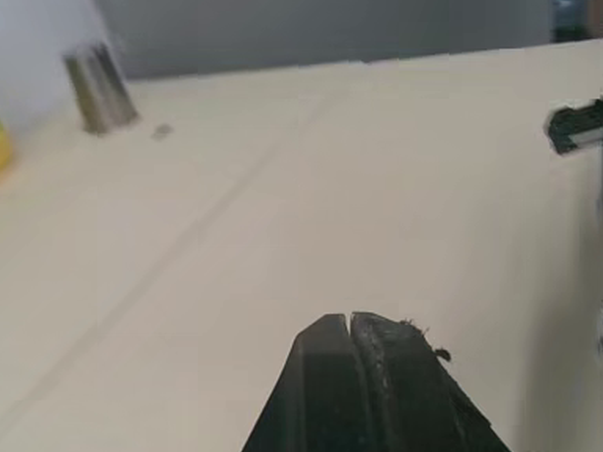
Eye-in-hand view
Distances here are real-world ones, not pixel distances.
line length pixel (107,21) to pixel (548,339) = 78.3cm.
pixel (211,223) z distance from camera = 40.4cm.
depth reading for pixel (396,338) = 8.2cm.
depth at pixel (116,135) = 63.5cm.
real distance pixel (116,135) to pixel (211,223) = 27.9cm.
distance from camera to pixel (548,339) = 23.9cm.
